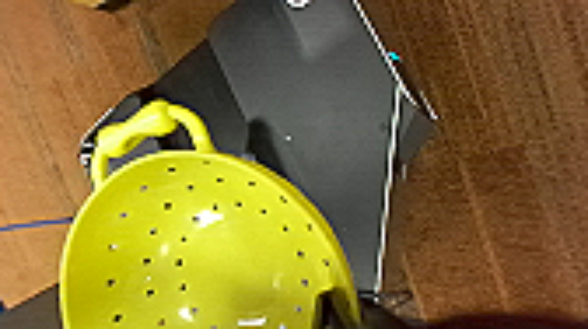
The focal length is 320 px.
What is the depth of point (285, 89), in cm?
48.1
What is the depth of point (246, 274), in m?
0.16
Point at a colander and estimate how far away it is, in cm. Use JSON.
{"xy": [204, 250], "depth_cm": 16.0}
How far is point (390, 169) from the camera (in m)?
0.43
